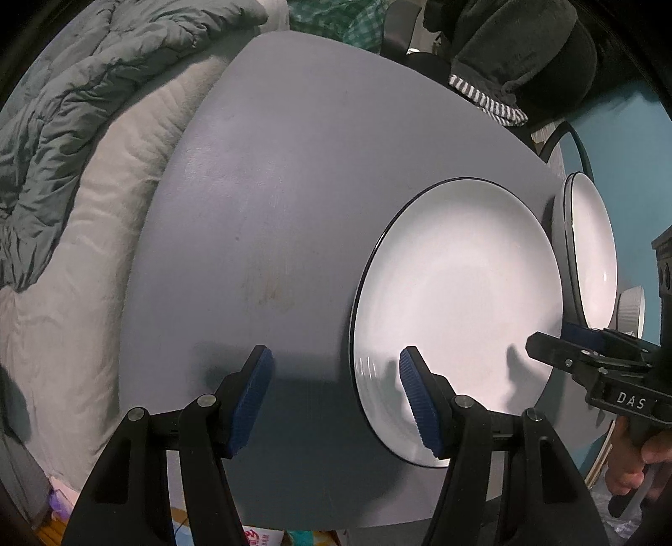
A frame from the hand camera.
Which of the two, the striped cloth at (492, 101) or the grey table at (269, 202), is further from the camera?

striped cloth

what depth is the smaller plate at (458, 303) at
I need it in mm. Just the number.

147

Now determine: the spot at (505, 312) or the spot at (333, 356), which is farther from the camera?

spot at (505, 312)

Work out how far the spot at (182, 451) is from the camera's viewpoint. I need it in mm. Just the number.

48

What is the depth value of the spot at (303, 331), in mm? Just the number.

133

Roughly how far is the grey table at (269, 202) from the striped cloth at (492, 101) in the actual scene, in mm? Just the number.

678

